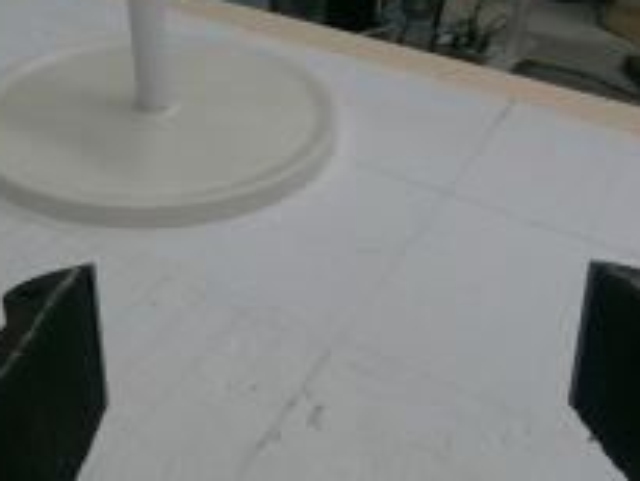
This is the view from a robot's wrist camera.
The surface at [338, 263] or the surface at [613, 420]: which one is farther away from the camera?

Looks like the surface at [338, 263].

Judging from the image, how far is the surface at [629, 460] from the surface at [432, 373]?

My estimate is 0.166m.

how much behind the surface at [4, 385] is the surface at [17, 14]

It's 0.446m deeper.

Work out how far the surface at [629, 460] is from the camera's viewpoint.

0.092m.

